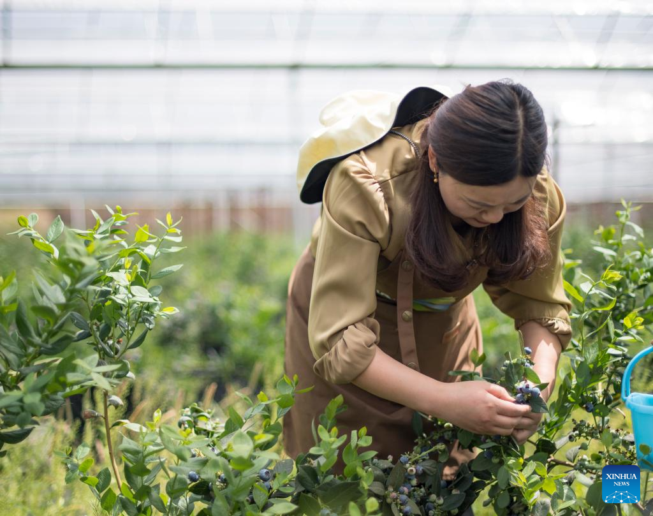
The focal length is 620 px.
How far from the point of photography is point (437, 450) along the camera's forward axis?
131cm

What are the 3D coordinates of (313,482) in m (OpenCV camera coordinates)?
(-0.02, 0.37, 1.04)

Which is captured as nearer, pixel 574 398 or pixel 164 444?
pixel 164 444

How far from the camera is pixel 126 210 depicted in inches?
599

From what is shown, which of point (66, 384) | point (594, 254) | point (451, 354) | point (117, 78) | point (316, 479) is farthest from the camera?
point (117, 78)

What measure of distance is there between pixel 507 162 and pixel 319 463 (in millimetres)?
580

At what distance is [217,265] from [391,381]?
257 inches

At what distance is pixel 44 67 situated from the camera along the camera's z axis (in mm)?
5766

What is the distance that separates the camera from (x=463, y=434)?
1.16 m

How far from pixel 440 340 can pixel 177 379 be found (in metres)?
2.21

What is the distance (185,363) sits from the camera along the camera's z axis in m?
3.65

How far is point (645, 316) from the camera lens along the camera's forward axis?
130 centimetres

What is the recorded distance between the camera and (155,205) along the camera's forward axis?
15195mm

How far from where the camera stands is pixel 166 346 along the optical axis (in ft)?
13.6

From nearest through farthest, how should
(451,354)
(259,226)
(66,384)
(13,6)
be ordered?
1. (66,384)
2. (451,354)
3. (13,6)
4. (259,226)

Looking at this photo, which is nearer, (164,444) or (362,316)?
(164,444)

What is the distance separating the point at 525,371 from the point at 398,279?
31 centimetres

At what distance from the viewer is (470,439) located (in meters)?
1.16

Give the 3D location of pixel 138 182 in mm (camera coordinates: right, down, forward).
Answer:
(-3587, -1445, 11867)

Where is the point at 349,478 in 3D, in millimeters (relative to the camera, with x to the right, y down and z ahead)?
(37, 349, 989)

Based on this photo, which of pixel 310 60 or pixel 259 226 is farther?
pixel 259 226

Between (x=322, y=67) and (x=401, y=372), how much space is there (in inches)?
206

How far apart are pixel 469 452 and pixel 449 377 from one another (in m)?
0.17
